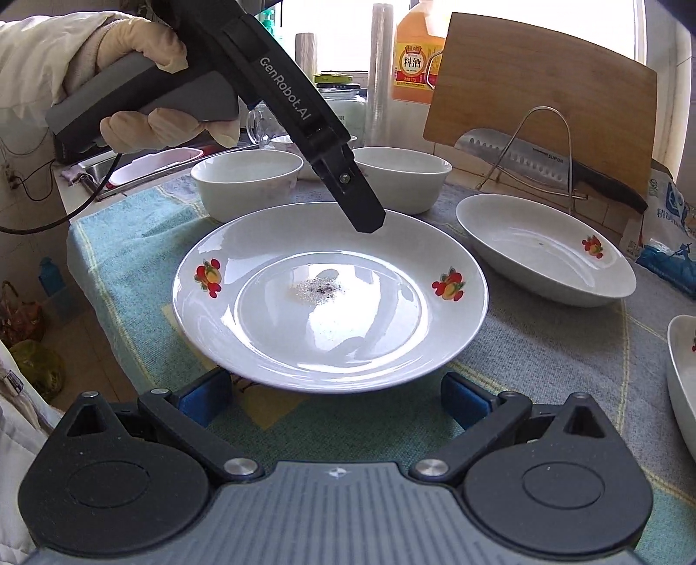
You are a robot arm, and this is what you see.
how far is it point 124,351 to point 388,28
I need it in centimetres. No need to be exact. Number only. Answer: 59
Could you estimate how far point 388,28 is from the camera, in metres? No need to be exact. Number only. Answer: 0.41
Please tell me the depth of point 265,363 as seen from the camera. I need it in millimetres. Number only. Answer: 147
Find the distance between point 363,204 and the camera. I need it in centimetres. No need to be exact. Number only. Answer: 16
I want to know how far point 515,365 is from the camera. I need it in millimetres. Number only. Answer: 165
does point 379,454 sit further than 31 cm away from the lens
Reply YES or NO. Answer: NO
